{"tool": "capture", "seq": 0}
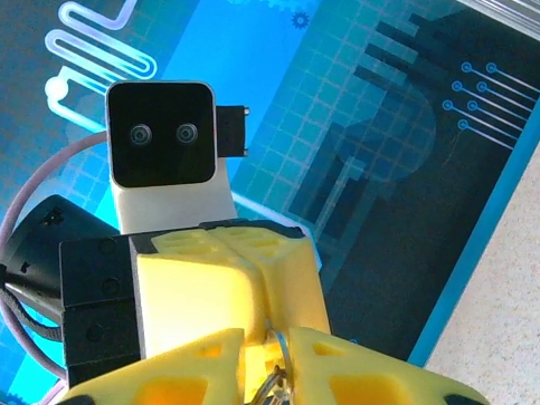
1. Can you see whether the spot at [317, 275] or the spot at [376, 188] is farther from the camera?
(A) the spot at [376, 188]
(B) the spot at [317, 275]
A
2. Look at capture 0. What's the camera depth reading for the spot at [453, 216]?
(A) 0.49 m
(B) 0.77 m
B
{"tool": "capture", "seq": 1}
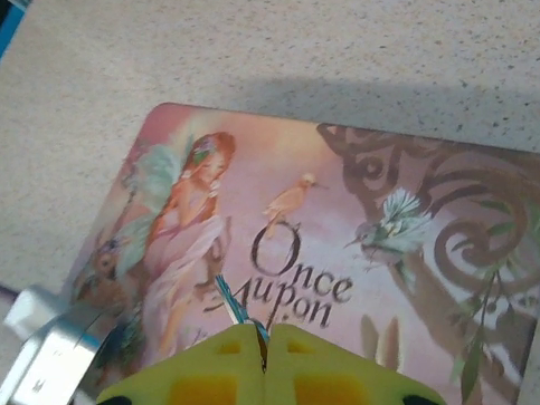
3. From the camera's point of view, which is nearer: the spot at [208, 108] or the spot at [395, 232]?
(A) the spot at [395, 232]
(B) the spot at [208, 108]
A
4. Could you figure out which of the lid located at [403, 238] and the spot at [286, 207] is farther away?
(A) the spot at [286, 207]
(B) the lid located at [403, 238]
A
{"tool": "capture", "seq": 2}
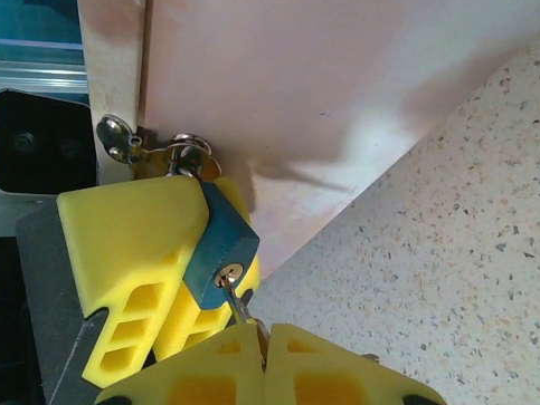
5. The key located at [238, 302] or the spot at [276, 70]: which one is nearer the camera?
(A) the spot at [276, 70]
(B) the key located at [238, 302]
A
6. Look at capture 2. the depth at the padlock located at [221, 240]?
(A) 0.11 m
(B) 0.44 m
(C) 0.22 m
A
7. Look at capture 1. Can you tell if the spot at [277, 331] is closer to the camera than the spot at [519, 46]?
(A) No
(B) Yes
B
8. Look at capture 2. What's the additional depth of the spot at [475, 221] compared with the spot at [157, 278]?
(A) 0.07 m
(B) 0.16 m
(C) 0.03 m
A
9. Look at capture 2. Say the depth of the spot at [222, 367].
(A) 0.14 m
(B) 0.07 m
B
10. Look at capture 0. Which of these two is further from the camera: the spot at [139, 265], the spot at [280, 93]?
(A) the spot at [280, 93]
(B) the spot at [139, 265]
A
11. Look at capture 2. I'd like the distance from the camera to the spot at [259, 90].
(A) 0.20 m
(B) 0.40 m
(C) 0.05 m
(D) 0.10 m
D
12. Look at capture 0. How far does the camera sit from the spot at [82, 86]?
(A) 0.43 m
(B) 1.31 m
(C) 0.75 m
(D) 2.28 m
C
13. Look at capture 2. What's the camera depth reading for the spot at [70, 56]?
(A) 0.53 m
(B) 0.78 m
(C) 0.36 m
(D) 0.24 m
B
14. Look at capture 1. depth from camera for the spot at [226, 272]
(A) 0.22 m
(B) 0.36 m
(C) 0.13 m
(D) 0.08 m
A
